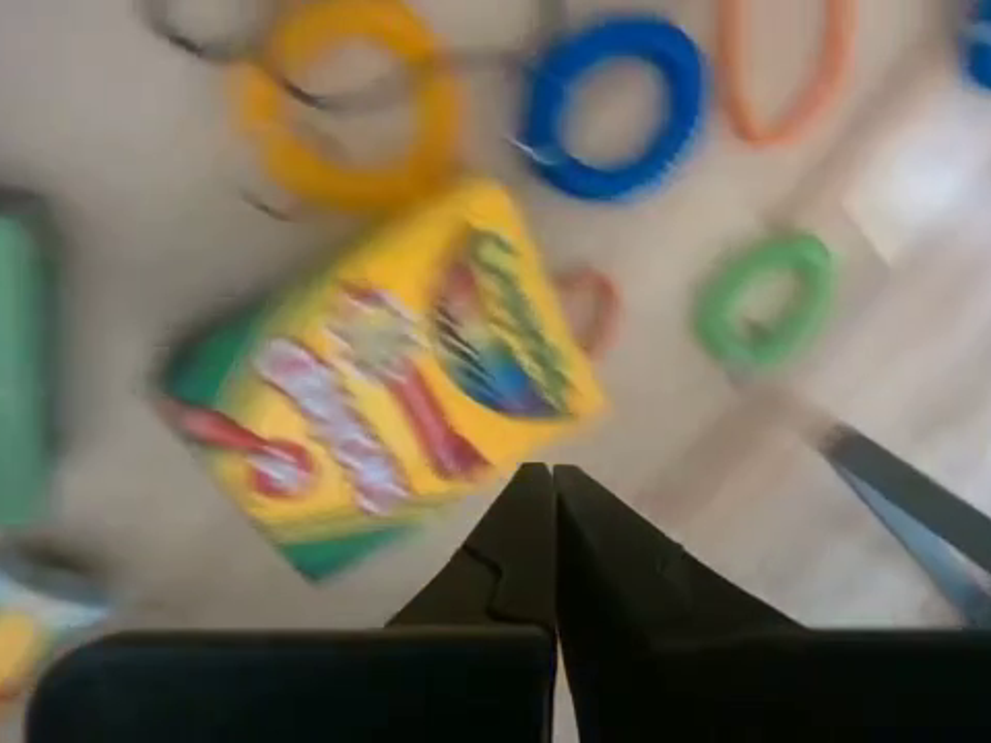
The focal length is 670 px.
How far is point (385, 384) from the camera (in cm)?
16.7
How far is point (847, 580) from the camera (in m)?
0.323
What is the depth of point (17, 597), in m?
0.167
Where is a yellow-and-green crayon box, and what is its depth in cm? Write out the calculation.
Location: (382, 389)
Edges: (218, 486), (551, 286)
Span in the image = √((551 - 218)² + (486 - 286)²) = 388 px
True span ≈ 9.6 cm
Depth = focal length · true span / span in the image = 670 · 9.6 / 388 = 16.6 cm
